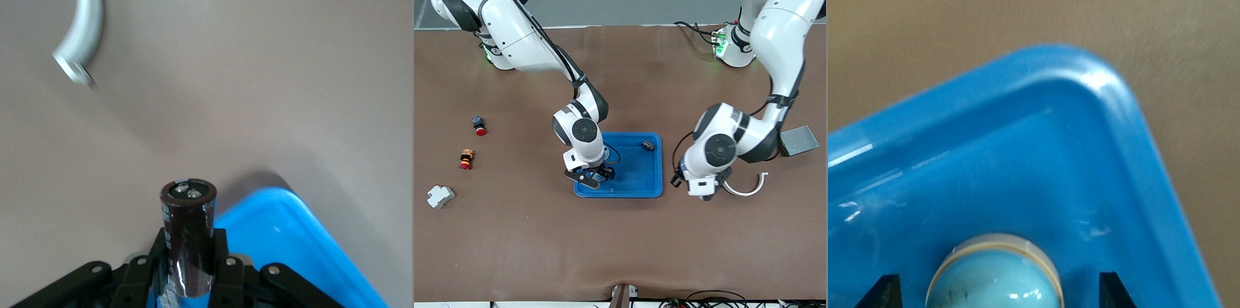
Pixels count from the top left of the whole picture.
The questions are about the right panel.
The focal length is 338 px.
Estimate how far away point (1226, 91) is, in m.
0.16
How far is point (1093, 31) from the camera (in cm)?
16.3
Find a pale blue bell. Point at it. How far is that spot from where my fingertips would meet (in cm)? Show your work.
Where the fingertips would meet: at (1000, 279), depth ≈ 16.4 cm
Pale blue bell: at (995, 299), depth ≈ 13.0 cm
Ahead = object depth − fingertip depth = 13.0 − 16.4 = -3.4 cm
Right of the fingertips ≈ 0.0 cm
Down from the fingertips ≈ -0.5 cm
Total distance = √(ahead² + right² + down²) = √((-3.4)² + 0.0² + (-0.5)²) = 3.4 cm
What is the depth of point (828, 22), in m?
0.16
